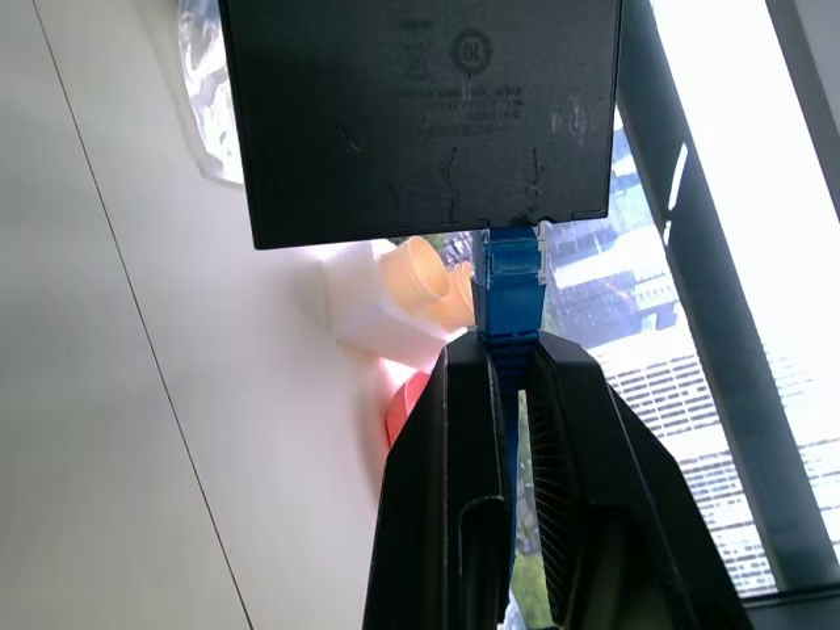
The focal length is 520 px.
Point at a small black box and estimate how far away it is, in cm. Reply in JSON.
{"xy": [395, 117], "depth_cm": 7.0}
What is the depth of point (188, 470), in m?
0.238
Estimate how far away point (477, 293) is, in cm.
9.0
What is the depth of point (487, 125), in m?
0.072
